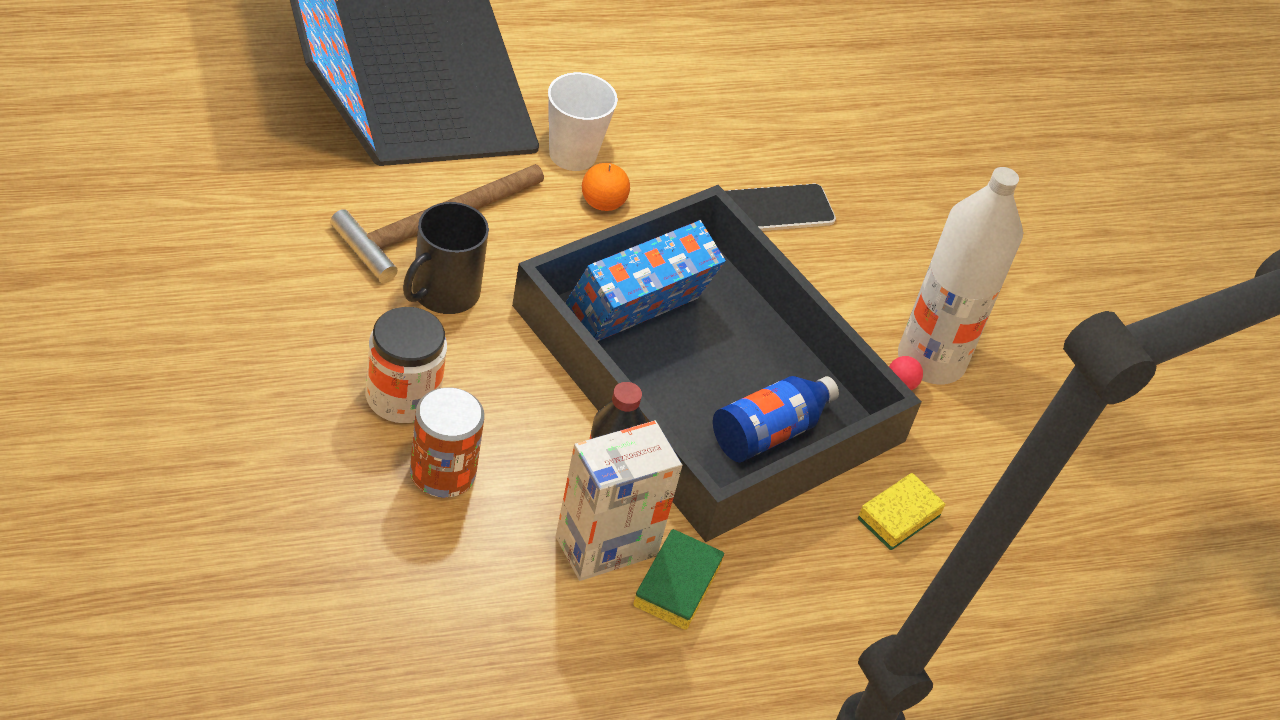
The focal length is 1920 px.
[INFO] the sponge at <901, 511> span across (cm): 6
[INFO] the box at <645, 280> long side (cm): 19
